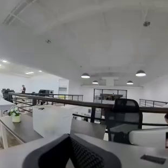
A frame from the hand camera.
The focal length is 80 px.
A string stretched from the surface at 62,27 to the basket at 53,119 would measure 3.22 m.
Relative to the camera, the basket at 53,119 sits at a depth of 0.50 m.
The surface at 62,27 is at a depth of 2.67 m.
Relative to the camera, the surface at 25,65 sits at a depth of 2.70 m.
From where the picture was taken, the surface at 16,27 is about 2.02 m away.
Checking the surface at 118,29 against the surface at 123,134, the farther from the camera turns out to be the surface at 118,29.
